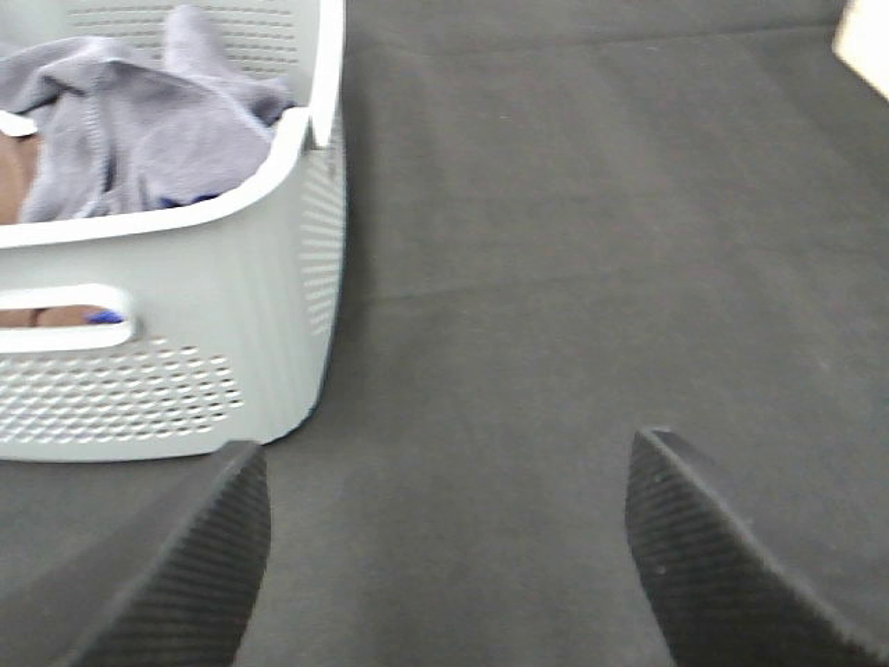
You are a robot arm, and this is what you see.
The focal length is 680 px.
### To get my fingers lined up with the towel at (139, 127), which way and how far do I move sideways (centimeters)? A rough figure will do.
Left by 19 centimeters.

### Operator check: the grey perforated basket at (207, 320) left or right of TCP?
Left.

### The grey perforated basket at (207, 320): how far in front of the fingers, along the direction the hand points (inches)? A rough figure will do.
7 inches.

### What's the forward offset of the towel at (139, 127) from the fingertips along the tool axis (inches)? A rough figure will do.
14 inches.

